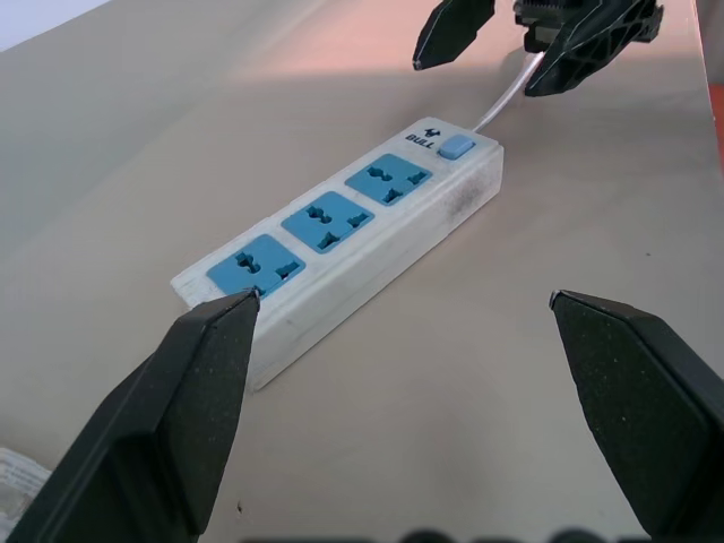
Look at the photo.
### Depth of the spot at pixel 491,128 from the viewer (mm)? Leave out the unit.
286

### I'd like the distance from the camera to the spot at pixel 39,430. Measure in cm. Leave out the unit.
17.7

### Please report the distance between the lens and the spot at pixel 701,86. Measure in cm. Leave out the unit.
29.5

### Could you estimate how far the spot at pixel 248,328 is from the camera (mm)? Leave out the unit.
96

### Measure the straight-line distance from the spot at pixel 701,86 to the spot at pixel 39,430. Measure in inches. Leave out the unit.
16.6

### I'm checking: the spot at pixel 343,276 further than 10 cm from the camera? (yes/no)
Yes

